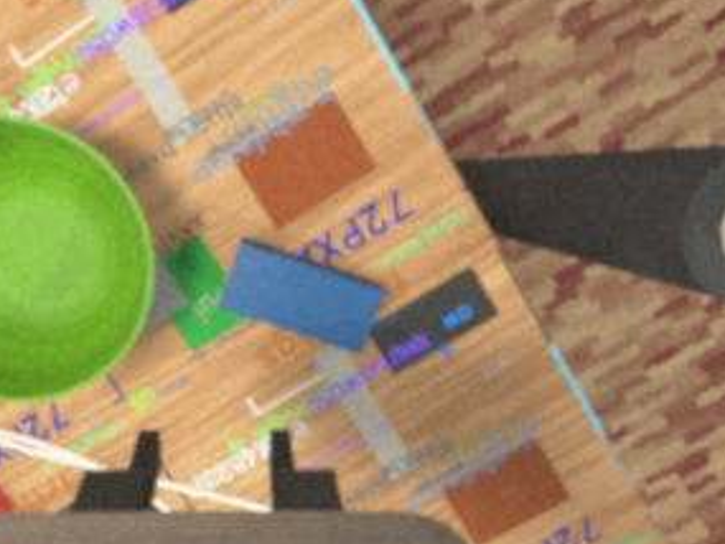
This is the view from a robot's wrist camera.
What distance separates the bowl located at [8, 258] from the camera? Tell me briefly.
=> Approximately 28.2cm.
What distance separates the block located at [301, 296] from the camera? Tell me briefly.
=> Approximately 29.5cm.
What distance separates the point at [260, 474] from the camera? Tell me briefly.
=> Approximately 34.0cm.
